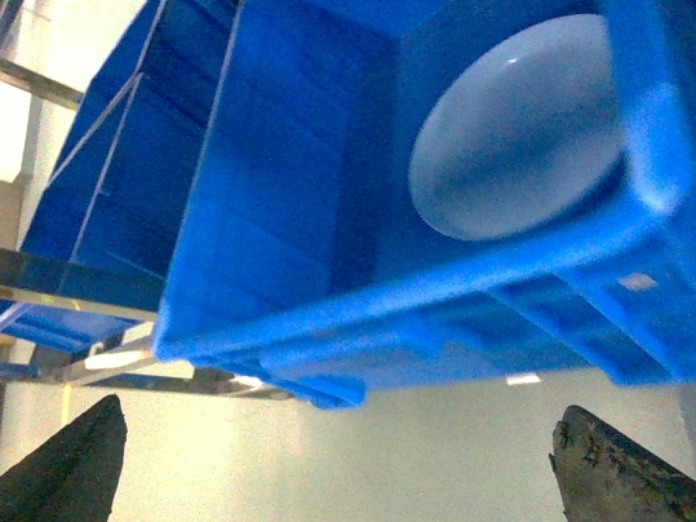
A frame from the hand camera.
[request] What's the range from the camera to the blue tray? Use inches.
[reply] about 16.2 inches
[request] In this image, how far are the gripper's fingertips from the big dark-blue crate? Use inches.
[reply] about 16.8 inches
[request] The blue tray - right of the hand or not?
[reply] yes
